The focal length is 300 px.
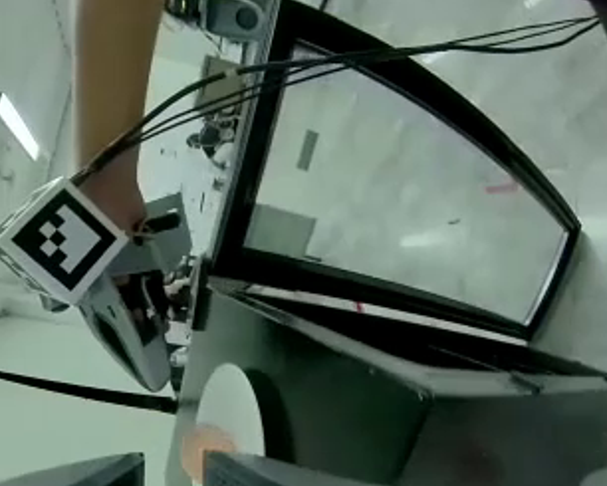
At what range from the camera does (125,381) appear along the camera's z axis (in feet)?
4.937

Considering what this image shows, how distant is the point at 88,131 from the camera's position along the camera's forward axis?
191 mm

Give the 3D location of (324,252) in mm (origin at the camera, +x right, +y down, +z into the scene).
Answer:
(35, 16, 524)

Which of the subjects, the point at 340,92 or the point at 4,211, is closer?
the point at 340,92

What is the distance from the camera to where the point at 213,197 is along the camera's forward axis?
4.439 meters

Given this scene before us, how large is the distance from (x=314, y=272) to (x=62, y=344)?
97.32 inches

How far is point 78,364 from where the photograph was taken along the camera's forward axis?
59.99 inches

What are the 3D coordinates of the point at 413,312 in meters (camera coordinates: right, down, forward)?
(0.216, 0.125, 0.599)

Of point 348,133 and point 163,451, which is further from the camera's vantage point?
point 163,451

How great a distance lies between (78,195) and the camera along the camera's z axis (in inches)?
6.24

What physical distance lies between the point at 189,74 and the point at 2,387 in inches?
196.76

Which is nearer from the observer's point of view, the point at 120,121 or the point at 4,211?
the point at 120,121

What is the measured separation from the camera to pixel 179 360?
2.442 m

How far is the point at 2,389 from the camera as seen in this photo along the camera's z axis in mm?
830

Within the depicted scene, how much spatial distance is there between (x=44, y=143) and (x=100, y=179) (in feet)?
16.140

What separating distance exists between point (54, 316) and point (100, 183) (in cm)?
349.4

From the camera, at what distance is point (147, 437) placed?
3.270ft
